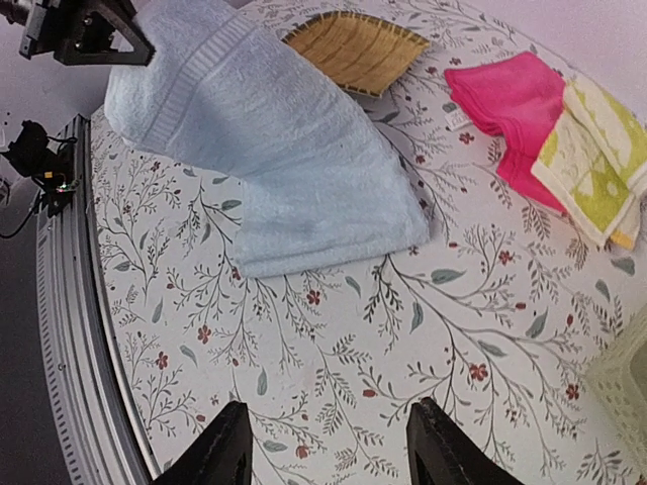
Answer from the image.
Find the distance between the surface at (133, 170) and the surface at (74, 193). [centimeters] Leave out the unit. 16.4
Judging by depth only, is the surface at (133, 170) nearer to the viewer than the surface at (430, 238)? No
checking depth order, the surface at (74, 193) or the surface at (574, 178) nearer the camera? surface at (574, 178)
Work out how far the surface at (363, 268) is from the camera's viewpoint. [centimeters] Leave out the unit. 31.8
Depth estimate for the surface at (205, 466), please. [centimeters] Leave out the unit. 6.1
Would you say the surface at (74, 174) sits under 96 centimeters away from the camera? Yes
